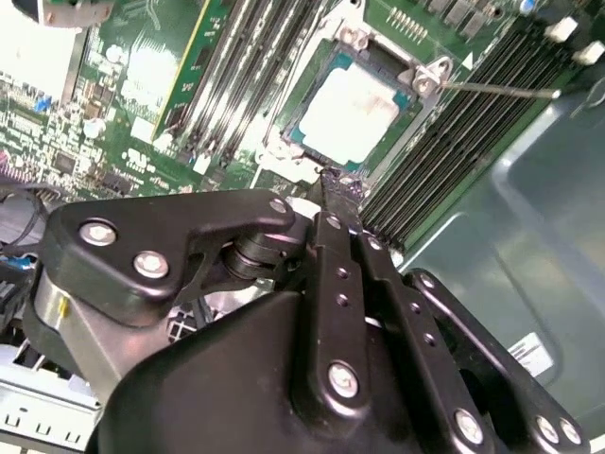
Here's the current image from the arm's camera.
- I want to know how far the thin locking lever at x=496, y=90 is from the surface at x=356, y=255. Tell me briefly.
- They're about 5.1 in apart.
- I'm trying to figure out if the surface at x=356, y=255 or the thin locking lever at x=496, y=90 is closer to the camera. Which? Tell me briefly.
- The surface at x=356, y=255, by the look of it.
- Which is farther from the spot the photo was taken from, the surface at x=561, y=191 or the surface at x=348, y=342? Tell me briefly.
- Farther: the surface at x=561, y=191
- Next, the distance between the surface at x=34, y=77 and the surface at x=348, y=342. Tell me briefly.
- Around 8.4 in.
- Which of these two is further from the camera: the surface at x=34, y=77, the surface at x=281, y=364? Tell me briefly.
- The surface at x=34, y=77.
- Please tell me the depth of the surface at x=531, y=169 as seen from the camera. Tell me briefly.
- It's 7.9 in away.
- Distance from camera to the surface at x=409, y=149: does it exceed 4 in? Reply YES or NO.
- YES.
